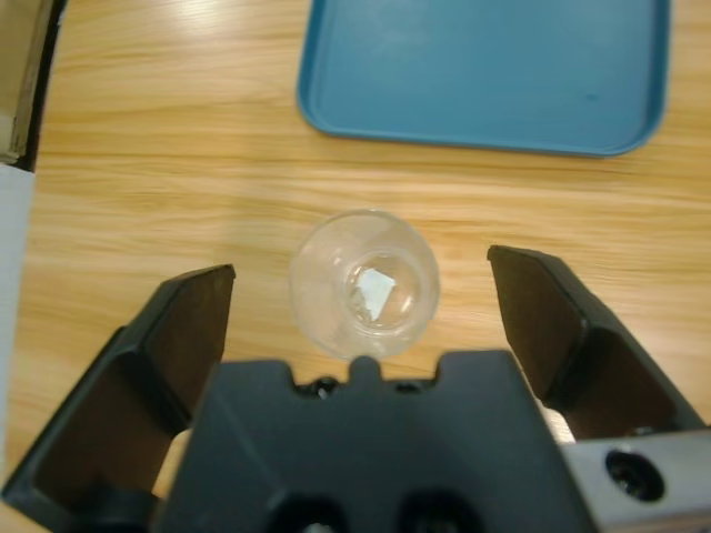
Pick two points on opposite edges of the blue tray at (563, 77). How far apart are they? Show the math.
True size ~ 24.4 cm
Edges: (300, 78), (666, 78)
Size in pixels = 666 - 300 = 366 px
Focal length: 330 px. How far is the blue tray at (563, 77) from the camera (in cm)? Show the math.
Depth = focal length * true size / size in pixels = 330 * 24.4 / 366 = 22.0 cm
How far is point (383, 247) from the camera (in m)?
0.237
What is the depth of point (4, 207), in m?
0.319
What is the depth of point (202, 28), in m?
0.278
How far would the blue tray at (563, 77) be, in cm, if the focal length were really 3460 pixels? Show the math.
Depth = focal length * true size / size in pixels = 3460 * 24.4 / 366 = 230.7 cm
